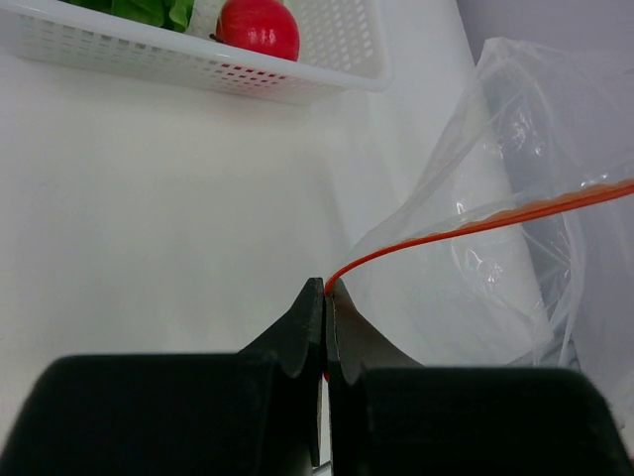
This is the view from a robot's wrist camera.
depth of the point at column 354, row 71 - 398 millimeters
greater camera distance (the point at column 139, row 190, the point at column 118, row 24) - the point at column 139, row 190
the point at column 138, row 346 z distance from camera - 289 millimeters
